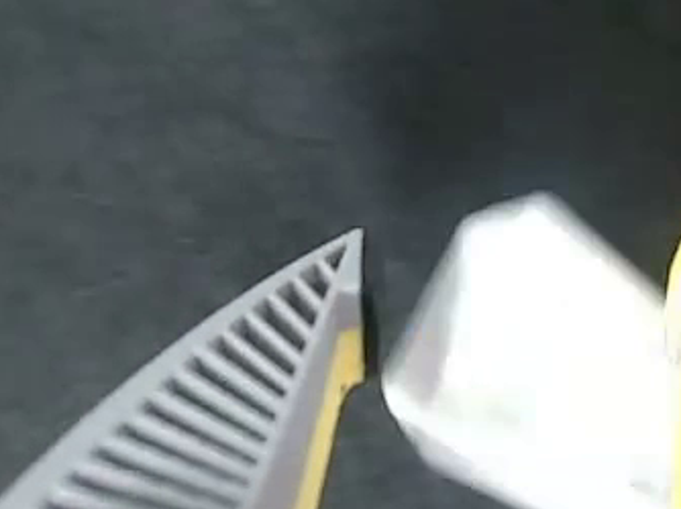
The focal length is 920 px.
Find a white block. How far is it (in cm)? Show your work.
Pixel: (531, 396)
Edge pixels: (504, 501), (621, 256)
Apparent span = sqrt((621 - 504)**2 + (501 - 256)**2) = 272 px
Physical span ~ 4.3 cm
Distance from the camera = focal length * physical span / apparent span = 920 * 4.3 / 272 = 14.5 cm
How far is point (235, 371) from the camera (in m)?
0.098
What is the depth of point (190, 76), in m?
0.145
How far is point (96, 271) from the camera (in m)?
0.148
